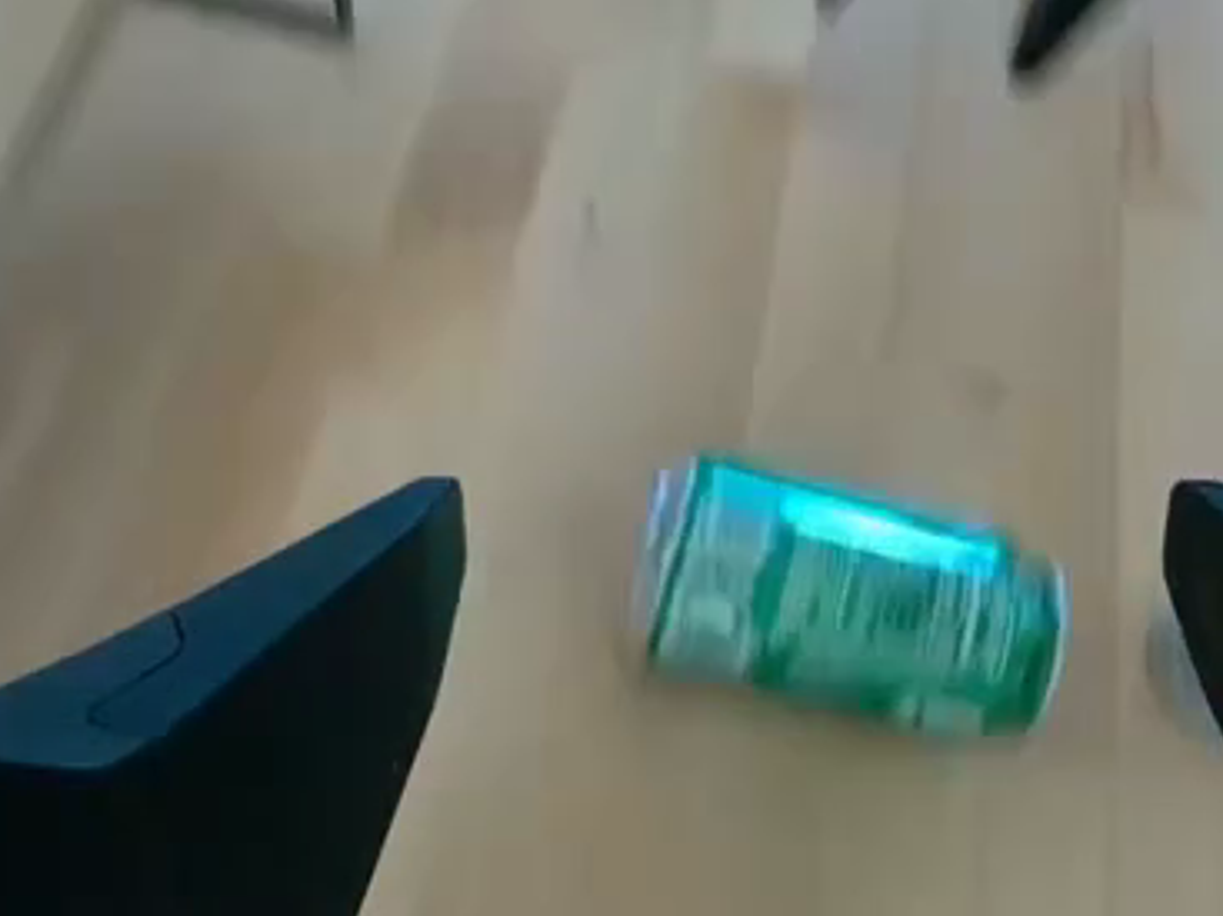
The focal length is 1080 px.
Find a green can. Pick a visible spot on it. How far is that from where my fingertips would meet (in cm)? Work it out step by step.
Where the fingertips would meet: pixel (809, 522), depth ≈ 11.0 cm
Green can: pixel (838, 601), depth ≈ 29.5 cm
Ahead = object depth - fingertip depth = 29.5 - 11.0 = 18.5 cm
Right of the fingertips ≈ 2.5 cm
Down from the fingertips ≈ 5.4 cm
Total distance = √(ahead² + right² + down²) = √(18.5² + 2.5² + 5.4²) = 19.4 cm
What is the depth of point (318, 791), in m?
0.076
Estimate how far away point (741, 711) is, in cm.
34.4
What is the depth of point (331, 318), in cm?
37.5
